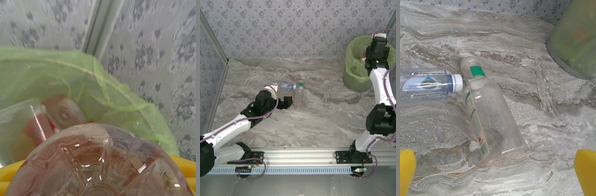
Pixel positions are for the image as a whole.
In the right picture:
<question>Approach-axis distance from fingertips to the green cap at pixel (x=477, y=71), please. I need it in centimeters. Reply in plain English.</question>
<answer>Only counting the approach direction, the green cap at pixel (x=477, y=71) is forward of the fingertip plane by 22 centimeters.</answer>
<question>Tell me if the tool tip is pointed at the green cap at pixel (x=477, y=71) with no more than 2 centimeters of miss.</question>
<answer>No.</answer>
